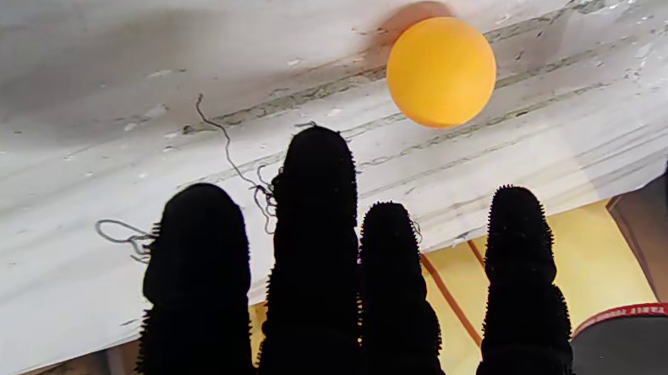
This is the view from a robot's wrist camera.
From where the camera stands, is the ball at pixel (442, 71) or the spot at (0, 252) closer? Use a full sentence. Weighing the ball at pixel (442, 71) against the spot at (0, 252) for camera distance, the nearer is the ball at pixel (442, 71).
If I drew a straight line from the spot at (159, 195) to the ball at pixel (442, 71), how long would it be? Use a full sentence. distance from the spot at (159, 195) to the ball at pixel (442, 71) is roughly 137 mm
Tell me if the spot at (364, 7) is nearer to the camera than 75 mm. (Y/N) N
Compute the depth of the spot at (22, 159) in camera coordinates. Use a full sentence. Relative to the camera, the spot at (22, 159) sits at a depth of 167 mm.
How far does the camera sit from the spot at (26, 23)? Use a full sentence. The range from the camera to the spot at (26, 23) is 123 mm.
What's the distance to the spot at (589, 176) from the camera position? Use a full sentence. The camera is separated from the spot at (589, 176) by 515 mm.
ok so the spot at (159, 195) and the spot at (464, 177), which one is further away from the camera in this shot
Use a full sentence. Of the spot at (159, 195) and the spot at (464, 177), the one with the larger depth is the spot at (464, 177).
